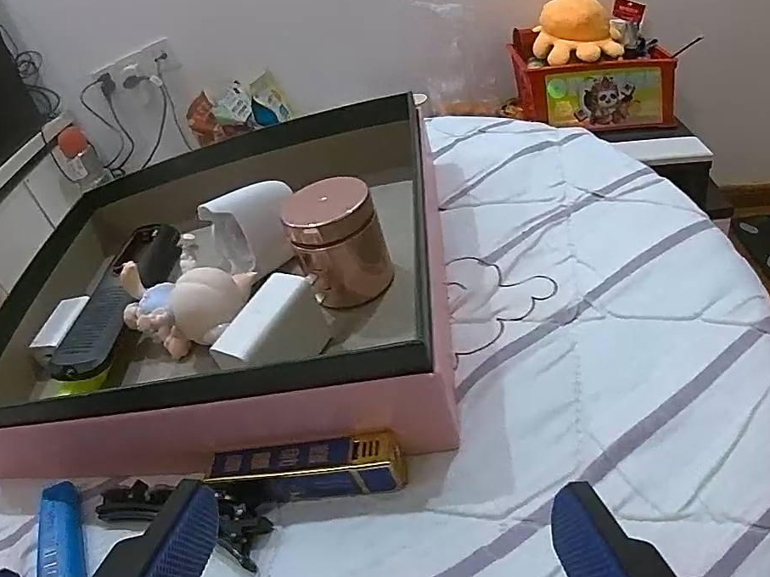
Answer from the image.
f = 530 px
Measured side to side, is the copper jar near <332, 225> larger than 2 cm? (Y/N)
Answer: Y.
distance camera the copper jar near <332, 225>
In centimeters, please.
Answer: 24 cm.
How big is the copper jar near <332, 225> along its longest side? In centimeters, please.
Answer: 7 cm.
